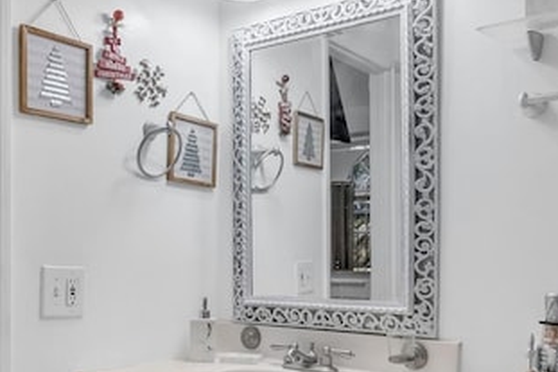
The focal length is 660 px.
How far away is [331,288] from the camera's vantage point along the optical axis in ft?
5.89

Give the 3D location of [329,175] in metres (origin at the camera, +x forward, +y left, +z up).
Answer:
(1.82, -0.14, 0.03)

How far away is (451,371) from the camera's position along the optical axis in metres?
1.55

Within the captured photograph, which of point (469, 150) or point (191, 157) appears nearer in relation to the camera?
point (469, 150)

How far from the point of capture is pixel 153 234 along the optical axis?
1802mm

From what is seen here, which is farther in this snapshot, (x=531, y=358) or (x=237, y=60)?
(x=237, y=60)

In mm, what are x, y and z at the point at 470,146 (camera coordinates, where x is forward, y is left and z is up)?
(1611, -462, 91)

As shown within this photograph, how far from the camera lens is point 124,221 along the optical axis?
172 cm

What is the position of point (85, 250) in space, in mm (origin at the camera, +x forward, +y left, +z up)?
(1610, 480, -162)

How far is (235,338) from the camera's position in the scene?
1909 millimetres

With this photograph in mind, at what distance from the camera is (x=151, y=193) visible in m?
1.81

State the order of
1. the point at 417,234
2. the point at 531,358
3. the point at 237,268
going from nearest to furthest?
1. the point at 531,358
2. the point at 417,234
3. the point at 237,268

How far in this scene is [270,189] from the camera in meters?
1.94

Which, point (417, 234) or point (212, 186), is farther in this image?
point (212, 186)

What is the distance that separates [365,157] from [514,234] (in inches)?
17.1

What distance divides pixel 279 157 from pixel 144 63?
1.48 feet

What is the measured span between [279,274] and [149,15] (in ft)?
2.62

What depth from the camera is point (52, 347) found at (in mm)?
1512

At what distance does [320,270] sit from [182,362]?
0.47 meters

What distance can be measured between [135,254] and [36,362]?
390 millimetres

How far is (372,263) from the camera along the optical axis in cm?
173

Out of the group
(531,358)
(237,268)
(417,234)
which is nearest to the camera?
(531,358)

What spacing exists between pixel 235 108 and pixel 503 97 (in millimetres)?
789
